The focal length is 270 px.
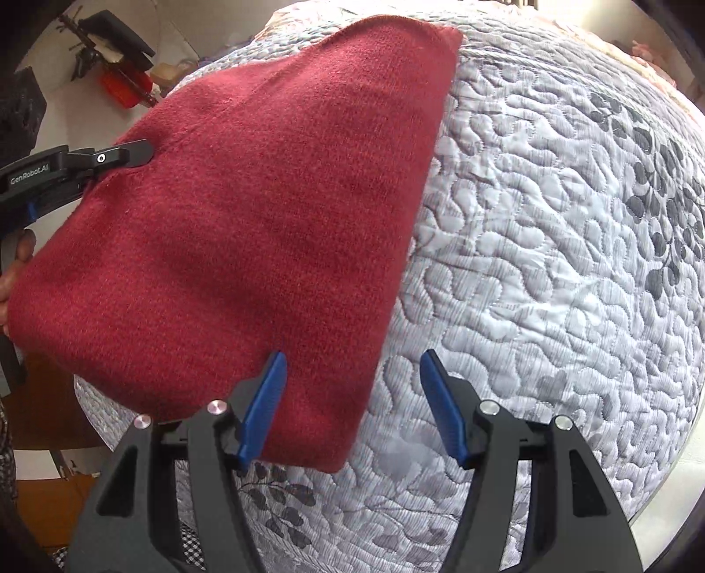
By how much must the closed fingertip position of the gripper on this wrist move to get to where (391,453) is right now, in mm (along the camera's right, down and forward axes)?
(22, 64, 15)

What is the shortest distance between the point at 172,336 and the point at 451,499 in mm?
179

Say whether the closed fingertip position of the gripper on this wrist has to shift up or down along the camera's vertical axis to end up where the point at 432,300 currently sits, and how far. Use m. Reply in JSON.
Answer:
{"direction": "up", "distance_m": 0.030}

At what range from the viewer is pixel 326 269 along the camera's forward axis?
0.405ft

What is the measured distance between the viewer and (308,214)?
0.400ft

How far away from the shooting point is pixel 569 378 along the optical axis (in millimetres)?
104

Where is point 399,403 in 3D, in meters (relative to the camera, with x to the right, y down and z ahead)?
(0.026, 0.067, 0.148)

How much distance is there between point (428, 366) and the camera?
108 mm

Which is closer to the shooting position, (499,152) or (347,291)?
(347,291)

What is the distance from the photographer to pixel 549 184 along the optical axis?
131 mm

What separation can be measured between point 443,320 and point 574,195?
0.12 m

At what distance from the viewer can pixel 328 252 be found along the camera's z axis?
12.3 centimetres

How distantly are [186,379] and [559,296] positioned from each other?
0.19 m

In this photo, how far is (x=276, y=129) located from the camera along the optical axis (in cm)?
12.2

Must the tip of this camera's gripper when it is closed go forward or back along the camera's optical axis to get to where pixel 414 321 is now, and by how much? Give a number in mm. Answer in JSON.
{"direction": "forward", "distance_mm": 24}

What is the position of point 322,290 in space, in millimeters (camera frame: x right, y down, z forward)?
(-14, 1, 122)

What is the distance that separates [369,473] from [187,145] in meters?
0.23

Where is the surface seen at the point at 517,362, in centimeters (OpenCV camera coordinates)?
(8.6, 3.8, 12.1)

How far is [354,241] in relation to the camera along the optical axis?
0.411ft

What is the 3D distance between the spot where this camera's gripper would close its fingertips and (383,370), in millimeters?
33

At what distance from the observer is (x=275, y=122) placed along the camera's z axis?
12.2 cm

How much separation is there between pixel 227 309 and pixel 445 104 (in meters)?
0.20

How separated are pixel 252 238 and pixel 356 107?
0.09 metres

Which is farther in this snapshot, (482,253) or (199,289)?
(482,253)
